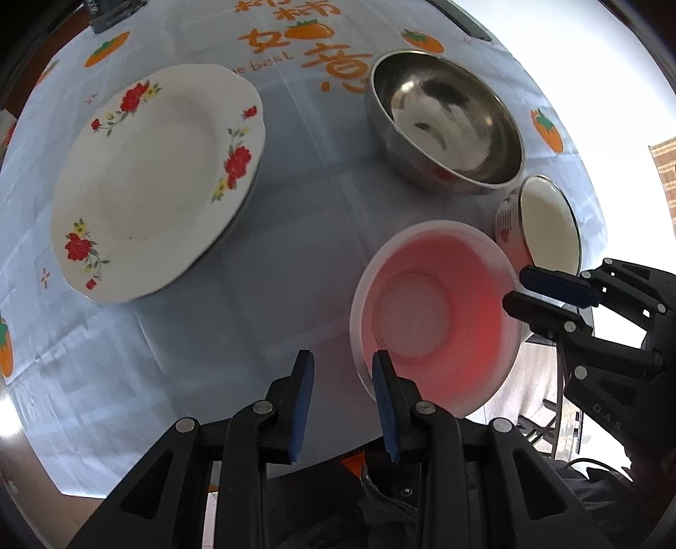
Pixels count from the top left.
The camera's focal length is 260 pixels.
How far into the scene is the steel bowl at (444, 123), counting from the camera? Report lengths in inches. Roughly 6.8 in.
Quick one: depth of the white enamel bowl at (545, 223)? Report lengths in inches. 7.7 in, roughly.
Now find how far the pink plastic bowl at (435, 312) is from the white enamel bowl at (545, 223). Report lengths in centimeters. About 16.1 cm.
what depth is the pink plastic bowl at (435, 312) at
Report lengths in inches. The camera is 7.2 in from the pink plastic bowl at (435, 312).
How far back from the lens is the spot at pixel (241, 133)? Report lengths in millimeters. The camera is 126 mm from the spot at pixel (241, 133).
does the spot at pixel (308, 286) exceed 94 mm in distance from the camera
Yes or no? yes
